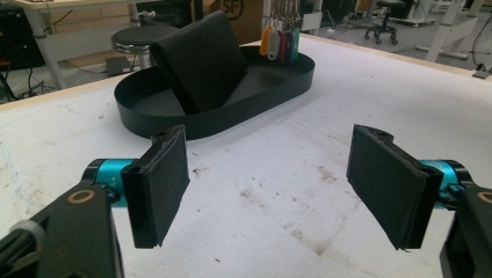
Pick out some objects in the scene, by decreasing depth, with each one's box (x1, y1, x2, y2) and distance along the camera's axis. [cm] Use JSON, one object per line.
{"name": "black round stool", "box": [111, 25, 179, 68], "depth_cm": 100.9}
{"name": "black oval tray", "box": [115, 46, 314, 140], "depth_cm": 32.1}
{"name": "black wallet", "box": [150, 10, 247, 115], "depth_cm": 29.5}

